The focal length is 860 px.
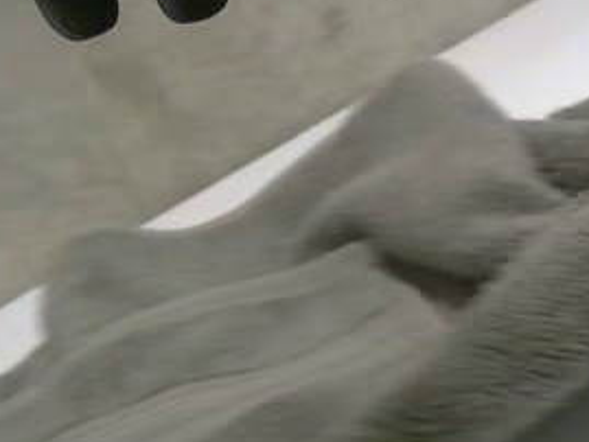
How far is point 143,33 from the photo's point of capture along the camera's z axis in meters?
0.697

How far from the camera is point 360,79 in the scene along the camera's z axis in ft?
2.558

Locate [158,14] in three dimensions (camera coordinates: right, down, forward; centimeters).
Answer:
(-10.3, -16.1, 69.9)

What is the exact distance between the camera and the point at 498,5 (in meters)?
0.832

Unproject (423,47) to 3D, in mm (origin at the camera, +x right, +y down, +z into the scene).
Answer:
(122, -164, 803)

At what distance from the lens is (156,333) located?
14.38 inches

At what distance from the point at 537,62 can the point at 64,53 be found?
36.0 cm

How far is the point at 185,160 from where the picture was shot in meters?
0.724

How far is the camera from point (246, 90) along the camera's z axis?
73.7 cm

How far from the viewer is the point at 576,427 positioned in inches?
10.21

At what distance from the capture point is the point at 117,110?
0.697 meters

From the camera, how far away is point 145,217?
28.15 inches

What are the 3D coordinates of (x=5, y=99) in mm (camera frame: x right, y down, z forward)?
(-205, -88, 663)

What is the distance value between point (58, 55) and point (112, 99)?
0.050 m
